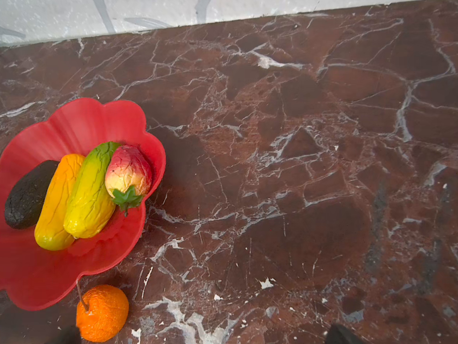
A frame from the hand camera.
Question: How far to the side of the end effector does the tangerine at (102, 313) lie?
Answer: 90 millimetres left

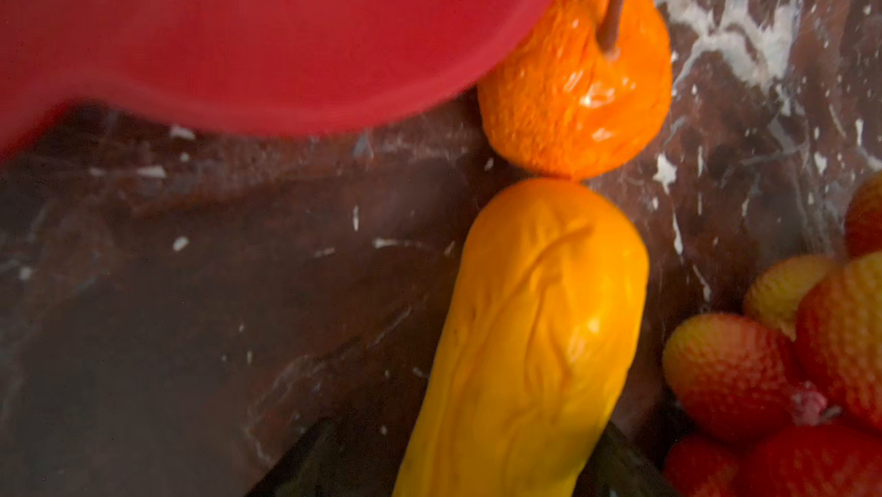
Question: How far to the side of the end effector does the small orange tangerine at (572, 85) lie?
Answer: 25 millimetres right

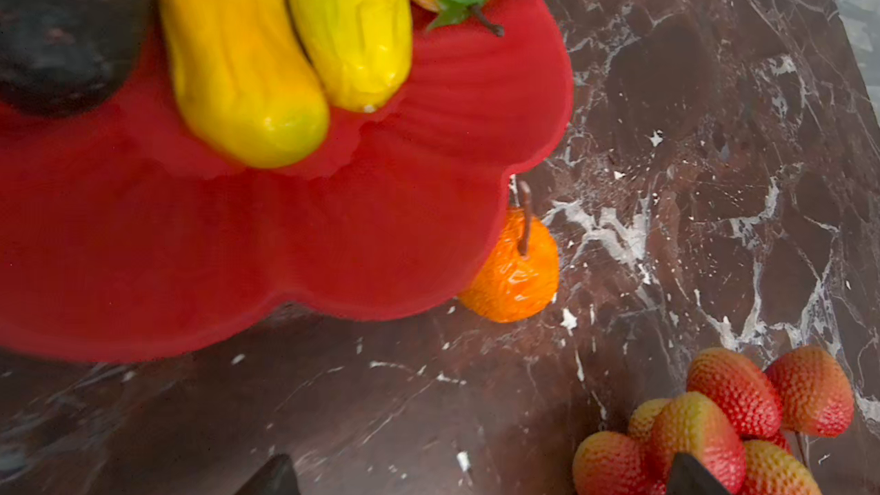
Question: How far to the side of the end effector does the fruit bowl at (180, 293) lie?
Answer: 79 millimetres left

